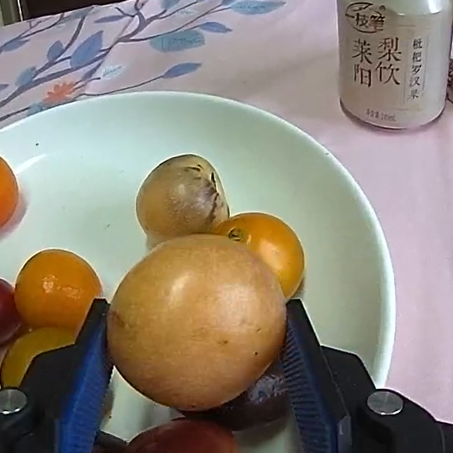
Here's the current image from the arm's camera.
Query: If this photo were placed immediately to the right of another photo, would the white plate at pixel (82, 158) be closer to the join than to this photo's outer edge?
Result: yes
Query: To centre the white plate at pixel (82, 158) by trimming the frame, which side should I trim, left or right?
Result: right
